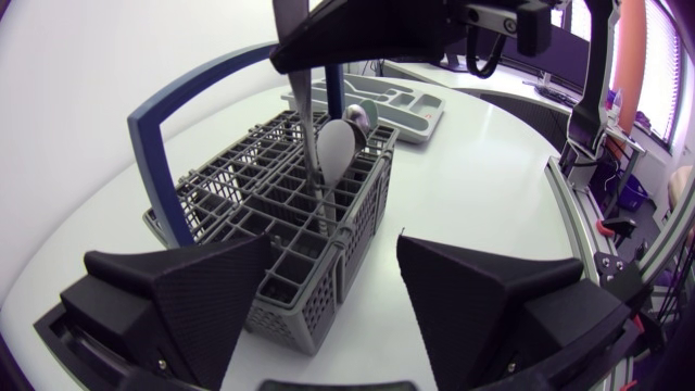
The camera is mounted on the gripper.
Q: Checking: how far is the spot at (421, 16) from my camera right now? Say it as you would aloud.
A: Seventy millimetres.
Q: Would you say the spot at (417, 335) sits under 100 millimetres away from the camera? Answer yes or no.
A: No.
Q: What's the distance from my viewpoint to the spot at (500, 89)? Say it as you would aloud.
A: Nine hundred seventy-seven millimetres.
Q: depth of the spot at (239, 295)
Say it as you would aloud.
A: Seventy-one millimetres.
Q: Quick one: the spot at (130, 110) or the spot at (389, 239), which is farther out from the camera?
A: The spot at (130, 110).
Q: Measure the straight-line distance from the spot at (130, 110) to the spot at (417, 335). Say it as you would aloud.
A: Six hundred eighty-eight millimetres.
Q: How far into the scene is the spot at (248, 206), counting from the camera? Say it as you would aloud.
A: One hundred fifty-nine millimetres.
